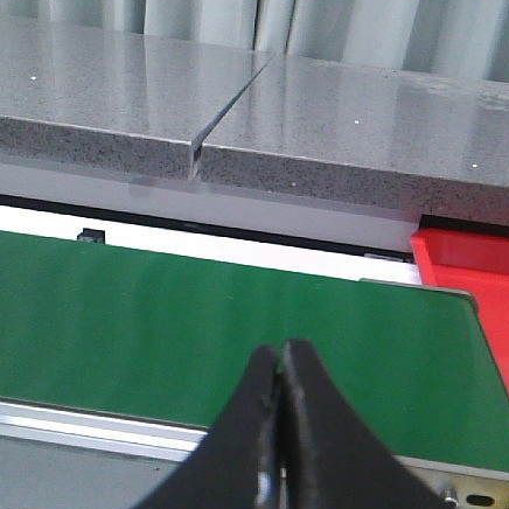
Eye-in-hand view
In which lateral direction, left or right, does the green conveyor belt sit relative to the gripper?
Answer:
Left
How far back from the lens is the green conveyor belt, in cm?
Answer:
Around 30.9 cm
